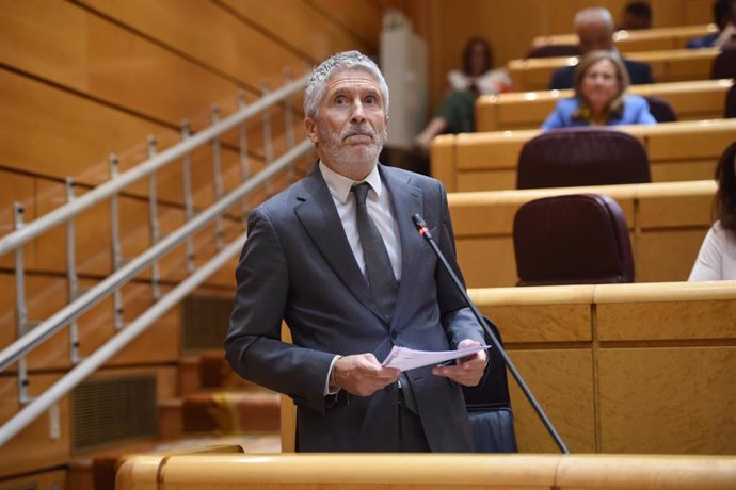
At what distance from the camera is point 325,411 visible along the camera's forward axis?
2531mm

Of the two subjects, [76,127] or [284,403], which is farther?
[76,127]

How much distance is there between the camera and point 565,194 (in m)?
4.34

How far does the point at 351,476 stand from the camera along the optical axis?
200 cm

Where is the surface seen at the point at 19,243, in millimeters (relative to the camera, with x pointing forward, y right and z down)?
(4203, -640, -3)

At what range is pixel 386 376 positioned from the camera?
2283mm

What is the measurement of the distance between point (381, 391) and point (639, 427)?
84 centimetres

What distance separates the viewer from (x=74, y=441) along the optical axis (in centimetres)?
494

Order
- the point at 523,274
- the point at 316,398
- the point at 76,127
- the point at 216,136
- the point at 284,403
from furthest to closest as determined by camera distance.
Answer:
the point at 216,136, the point at 76,127, the point at 523,274, the point at 284,403, the point at 316,398

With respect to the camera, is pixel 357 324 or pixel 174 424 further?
pixel 174 424

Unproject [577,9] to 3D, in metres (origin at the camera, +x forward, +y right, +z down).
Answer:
(10.77, 0.99, -1.11)

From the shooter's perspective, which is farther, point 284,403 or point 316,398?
point 284,403

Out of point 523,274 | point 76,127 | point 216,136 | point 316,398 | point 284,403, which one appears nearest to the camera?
point 316,398

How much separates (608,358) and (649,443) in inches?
5.5

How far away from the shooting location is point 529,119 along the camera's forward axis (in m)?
7.22

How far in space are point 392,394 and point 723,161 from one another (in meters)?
1.69

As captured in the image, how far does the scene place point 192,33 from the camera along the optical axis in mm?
6508

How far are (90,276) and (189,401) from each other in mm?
401

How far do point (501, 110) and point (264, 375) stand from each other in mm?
4815

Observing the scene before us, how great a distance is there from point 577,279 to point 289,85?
3.52 meters

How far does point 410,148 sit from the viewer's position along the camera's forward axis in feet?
32.1

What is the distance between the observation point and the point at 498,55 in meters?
11.0

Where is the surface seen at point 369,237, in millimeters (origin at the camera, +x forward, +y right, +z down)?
(2629, 2, -9)
